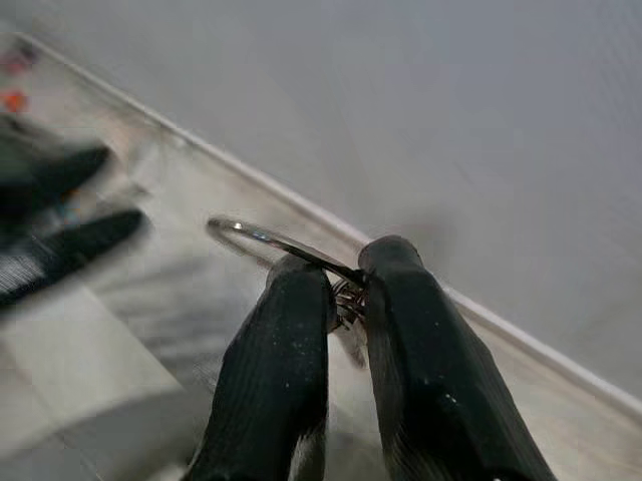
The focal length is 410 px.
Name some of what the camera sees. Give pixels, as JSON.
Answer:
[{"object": "key ring", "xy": [263, 237]}]

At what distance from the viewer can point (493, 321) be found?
64.0cm

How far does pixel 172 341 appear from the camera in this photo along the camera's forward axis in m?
0.907

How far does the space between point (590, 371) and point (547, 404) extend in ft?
0.409

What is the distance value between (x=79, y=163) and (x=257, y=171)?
0.772m

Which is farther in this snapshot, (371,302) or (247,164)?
(247,164)

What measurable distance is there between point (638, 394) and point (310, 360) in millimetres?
607

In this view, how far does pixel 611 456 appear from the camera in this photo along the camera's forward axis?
0.602 metres

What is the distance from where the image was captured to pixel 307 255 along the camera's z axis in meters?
0.093

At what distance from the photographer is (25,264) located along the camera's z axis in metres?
0.167

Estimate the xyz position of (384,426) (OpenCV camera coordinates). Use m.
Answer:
(0.011, 0.033, 0.069)

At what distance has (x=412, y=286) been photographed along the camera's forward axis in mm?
74

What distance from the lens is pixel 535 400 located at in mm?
652

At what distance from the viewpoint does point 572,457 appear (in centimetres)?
61.8

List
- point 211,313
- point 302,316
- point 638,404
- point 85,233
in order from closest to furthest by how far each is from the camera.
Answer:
1. point 302,316
2. point 85,233
3. point 638,404
4. point 211,313

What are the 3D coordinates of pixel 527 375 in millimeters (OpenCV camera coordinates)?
(341, 233, 664)

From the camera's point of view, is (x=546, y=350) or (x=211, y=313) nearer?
(x=546, y=350)

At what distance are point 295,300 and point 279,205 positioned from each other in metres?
0.876
